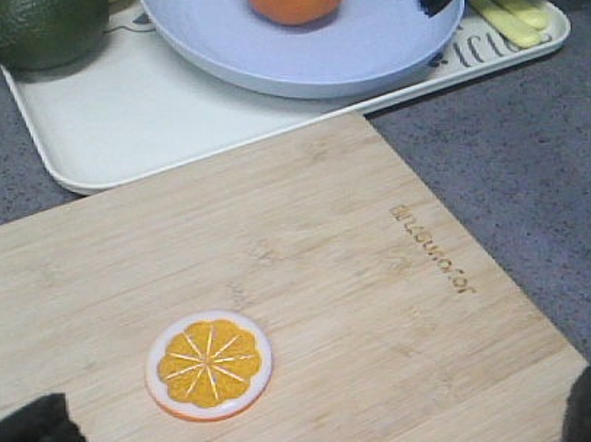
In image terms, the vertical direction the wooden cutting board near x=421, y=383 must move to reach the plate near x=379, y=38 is up.
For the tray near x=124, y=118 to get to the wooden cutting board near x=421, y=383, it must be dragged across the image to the right.
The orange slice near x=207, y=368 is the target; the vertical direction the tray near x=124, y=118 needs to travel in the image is down.
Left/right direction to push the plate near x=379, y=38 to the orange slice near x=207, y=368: left.
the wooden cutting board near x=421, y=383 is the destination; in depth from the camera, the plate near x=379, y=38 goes closer
